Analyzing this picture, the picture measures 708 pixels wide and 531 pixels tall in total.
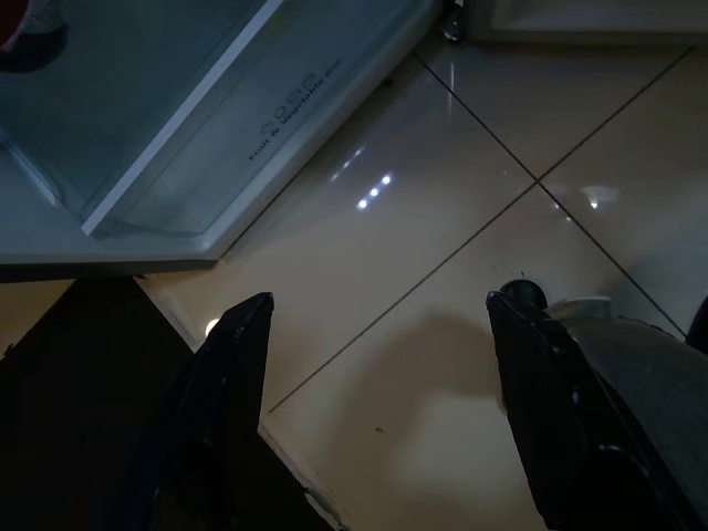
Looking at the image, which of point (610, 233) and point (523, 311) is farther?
point (610, 233)

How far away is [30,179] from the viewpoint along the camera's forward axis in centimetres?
39.7

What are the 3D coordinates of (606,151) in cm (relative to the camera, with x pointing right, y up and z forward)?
(31.2, 14.2, 56.6)

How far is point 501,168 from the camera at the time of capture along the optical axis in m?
0.590

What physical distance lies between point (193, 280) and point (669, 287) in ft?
2.086

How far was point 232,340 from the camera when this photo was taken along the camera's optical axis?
0.082 metres

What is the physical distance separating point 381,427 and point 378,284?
0.651 ft

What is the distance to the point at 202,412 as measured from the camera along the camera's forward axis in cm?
6.8

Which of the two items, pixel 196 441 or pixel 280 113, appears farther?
pixel 280 113

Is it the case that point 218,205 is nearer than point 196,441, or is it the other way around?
point 196,441

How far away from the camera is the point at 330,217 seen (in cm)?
63.1

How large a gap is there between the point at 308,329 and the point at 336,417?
131 mm

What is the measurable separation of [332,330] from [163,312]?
258 millimetres

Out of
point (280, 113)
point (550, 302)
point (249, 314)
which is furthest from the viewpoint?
point (550, 302)

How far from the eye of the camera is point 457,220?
604mm

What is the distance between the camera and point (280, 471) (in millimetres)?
656

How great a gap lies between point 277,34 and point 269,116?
0.115 m

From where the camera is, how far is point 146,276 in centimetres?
67.8

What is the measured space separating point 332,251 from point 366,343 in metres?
0.136

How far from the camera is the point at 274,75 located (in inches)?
17.01

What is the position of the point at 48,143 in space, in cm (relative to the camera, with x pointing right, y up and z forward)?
(-27.7, 10.9, 40.5)

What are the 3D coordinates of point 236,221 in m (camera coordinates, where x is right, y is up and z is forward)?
(-0.158, 0.056, 0.591)

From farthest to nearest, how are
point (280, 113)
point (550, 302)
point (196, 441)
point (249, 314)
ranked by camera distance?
point (550, 302)
point (280, 113)
point (249, 314)
point (196, 441)
